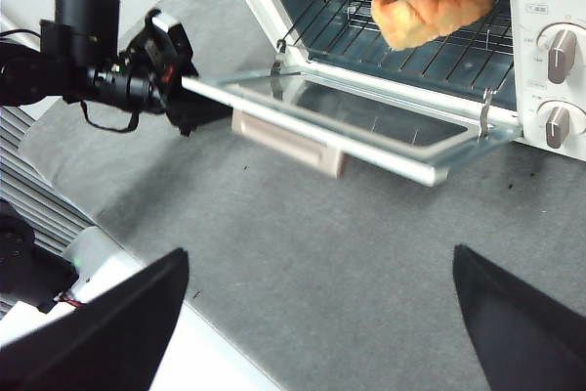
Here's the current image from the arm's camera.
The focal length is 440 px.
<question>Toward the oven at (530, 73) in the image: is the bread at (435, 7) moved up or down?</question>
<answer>down</answer>
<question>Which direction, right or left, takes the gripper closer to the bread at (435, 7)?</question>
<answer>right</answer>
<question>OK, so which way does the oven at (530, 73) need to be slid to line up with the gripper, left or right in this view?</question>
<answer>left</answer>
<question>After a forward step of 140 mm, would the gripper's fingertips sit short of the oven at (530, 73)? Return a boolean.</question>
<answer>true</answer>
